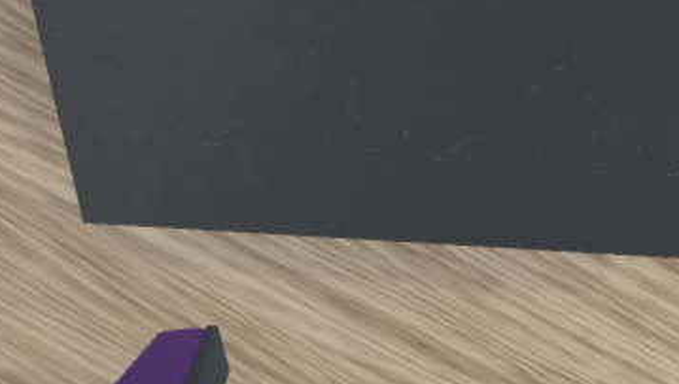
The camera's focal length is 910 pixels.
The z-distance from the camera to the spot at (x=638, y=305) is 30 cm.
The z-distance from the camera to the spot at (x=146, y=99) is 23 cm.
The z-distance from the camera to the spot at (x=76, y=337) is 34 cm.
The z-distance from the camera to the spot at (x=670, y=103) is 21 cm.
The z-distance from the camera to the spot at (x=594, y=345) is 31 cm.
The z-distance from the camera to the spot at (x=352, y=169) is 23 cm.
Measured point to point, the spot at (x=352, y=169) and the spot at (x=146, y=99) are 5 cm apart.
